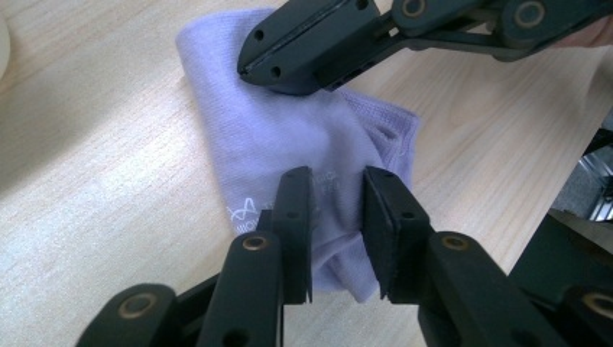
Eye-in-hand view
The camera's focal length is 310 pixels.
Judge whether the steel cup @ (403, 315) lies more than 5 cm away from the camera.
This photo doesn't show any steel cup.
how far apart the spot at pixel (233, 162) and the spot at pixel (344, 211)
Measure in centimetres.
Around 3.6 cm
Is the spot at pixel (291, 26) out past 15 cm from the camera?
No
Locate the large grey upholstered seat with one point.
I'd need a view that shows the large grey upholstered seat, and this one doesn't.
Give a pixel on the cloth, and its distance along the optical axis in centimetres.
(289, 136), 9.2 cm
